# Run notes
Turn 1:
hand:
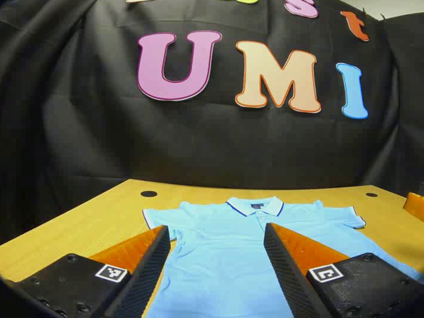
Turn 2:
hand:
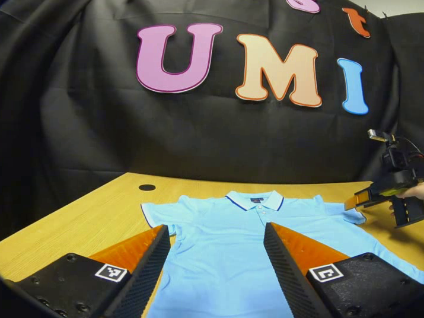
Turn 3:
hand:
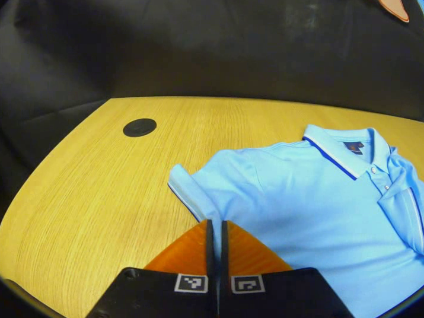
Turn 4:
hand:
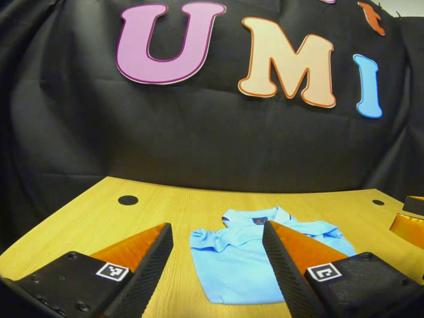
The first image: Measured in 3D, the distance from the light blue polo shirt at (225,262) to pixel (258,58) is 68.7 cm.
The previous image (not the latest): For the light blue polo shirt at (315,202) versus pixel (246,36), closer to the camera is the light blue polo shirt at (315,202).
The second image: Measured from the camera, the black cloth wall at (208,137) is 61.5 cm away.
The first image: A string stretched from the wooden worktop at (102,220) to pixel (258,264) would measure 33.5 cm.
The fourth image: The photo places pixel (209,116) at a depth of 48.6 cm.
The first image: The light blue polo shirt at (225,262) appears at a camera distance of 26.6 cm.
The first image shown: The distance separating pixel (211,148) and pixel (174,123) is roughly 15.3 cm.
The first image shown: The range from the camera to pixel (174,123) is 61.5 cm.
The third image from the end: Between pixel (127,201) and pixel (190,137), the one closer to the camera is pixel (127,201).
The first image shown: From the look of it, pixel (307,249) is 8.6 cm from the camera.
